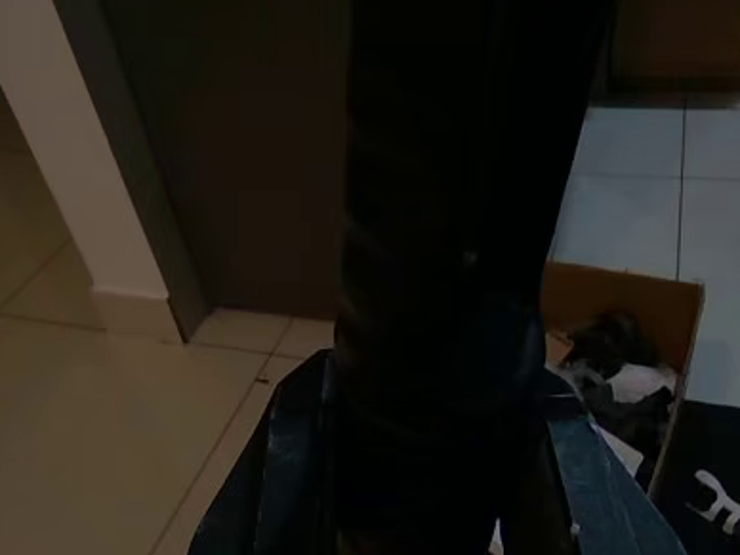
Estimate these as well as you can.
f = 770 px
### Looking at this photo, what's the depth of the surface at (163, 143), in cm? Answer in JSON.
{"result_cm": 101.5}

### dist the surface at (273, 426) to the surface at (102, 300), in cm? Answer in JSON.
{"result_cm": 112.8}

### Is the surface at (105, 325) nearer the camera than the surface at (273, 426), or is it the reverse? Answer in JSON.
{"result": "surface at (273, 426)"}

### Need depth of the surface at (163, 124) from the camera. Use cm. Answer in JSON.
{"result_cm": 99.5}

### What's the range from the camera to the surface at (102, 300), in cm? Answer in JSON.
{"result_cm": 114.3}

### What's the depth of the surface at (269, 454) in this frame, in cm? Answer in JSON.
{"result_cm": 7.9}

